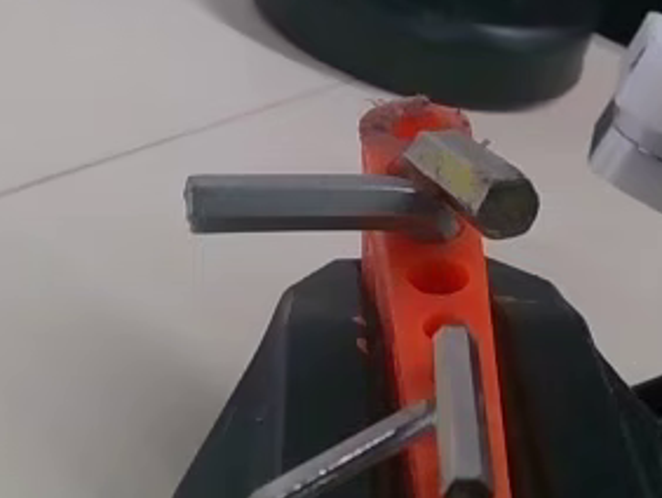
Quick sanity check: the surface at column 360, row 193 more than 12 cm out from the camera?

No

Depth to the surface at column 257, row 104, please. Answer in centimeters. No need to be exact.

About 39 cm

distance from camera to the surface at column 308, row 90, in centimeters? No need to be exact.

About 42 cm

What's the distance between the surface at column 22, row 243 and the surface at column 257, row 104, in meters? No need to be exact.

About 0.15 m

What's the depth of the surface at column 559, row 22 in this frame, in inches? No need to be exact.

About 18 in

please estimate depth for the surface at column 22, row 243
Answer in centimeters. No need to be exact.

About 27 cm

